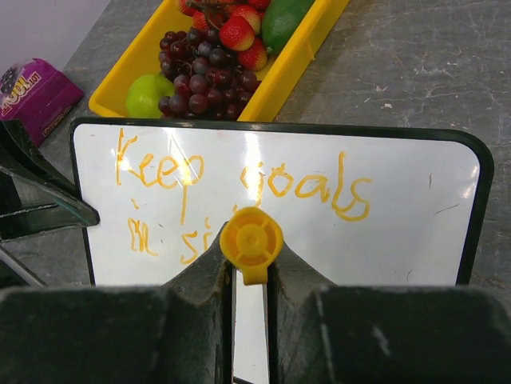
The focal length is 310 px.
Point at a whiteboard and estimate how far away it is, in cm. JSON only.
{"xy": [378, 206], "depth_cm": 17.6}
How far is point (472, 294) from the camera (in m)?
0.034
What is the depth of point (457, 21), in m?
0.338
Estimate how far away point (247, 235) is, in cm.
8.9
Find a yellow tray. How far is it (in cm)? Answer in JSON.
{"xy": [283, 72], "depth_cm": 32.5}
